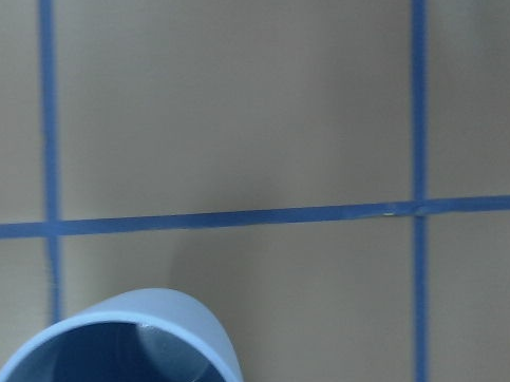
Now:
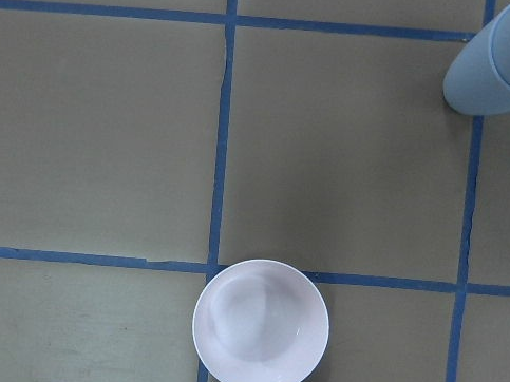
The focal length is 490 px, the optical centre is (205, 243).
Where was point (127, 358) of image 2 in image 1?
out of view
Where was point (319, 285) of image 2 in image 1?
out of view
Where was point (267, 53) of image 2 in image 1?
[112, 268]
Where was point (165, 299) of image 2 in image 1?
out of view
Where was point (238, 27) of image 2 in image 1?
[64, 237]
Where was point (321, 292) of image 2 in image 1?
out of view
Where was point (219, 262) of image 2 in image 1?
out of view
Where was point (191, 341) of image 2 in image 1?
out of view
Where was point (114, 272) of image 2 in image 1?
out of view
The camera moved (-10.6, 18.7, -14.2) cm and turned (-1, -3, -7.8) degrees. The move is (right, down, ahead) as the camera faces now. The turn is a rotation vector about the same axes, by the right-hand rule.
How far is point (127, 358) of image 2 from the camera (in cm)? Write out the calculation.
Match in image 1: out of view, so can't triangulate
Depth by eye ≈ 48.2 cm
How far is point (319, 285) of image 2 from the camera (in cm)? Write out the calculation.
Match in image 1: out of view, so can't triangulate
Depth by eye ≈ 47.7 cm
